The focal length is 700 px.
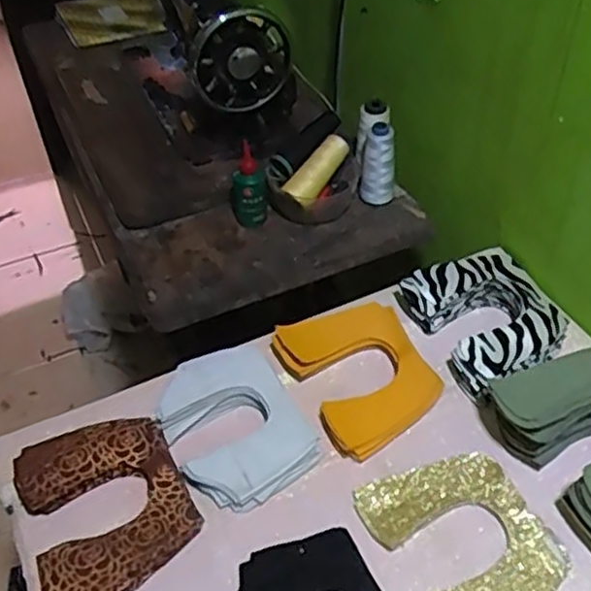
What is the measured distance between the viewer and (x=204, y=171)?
3.310ft

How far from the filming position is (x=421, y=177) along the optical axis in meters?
0.990

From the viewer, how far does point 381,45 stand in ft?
3.352

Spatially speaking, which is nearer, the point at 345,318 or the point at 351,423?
the point at 351,423

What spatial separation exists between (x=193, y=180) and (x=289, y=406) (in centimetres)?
42.9

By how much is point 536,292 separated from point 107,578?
19.96 inches

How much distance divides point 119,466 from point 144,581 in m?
0.109

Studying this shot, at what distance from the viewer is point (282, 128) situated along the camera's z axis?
1.039 m

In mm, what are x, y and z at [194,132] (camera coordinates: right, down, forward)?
(-151, -244, 1054)

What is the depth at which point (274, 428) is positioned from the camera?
0.668 metres

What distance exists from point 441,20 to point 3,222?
71.93 inches

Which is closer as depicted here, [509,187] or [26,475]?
[26,475]

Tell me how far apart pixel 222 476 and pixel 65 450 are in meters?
0.151

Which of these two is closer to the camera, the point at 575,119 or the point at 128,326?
the point at 575,119

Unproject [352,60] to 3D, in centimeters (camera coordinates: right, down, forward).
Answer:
(8.8, -36.3, 107.2)

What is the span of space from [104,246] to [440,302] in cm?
148.4

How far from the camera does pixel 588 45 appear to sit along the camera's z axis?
2.151 ft

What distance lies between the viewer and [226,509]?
0.647 meters

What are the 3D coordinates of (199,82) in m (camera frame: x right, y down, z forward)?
(-0.127, -0.284, 0.931)

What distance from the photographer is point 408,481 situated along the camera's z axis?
2.152ft

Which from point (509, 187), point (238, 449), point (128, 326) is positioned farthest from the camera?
point (128, 326)

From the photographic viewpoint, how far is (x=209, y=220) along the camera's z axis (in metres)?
0.954

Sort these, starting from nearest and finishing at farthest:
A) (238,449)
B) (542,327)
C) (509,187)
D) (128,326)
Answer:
(238,449), (542,327), (509,187), (128,326)
